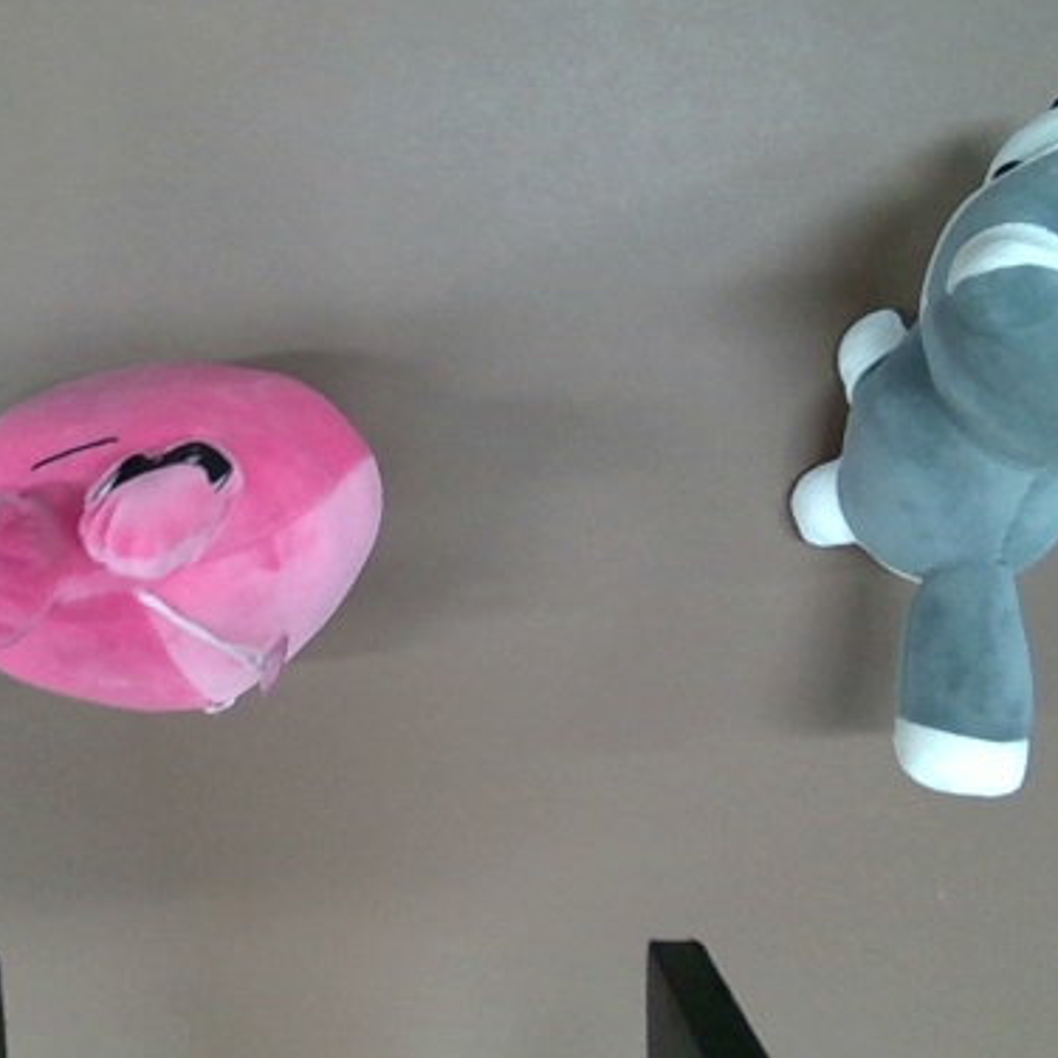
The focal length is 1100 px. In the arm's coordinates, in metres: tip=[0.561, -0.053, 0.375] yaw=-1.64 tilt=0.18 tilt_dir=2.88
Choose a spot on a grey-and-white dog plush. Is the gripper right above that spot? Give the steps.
Grey-and-white dog plush: pixel (1042, 365)
Spot straight below the gripper: (394, 463)
Offset right in the picture ≈ 0.227 m
Offset up in the picture ≈ 0.062 m
Picture right, in the arm's axes = (cos(yaw), sin(yaw)) = (cos(-1.64), sin(-1.64)) = (-0.069, -0.998)
Picture up, in the arm's axes = (-sin(yaw), cos(yaw)) = (0.998, -0.069)
Move = offset right × picture right + offset up × picture up = 0.227 × (-0.069, -0.998) + 0.062 × (0.998, -0.069) = (0.046, -0.231) m
New position = tip + move = (0.561, -0.053) + (0.046, -0.231) = (0.607, -0.284) m
Distance to move = √(0.046² + (-0.231)²) = 0.236 m
Lined up (within 0.02 m)? 0.236 ≥ 0.02, so no
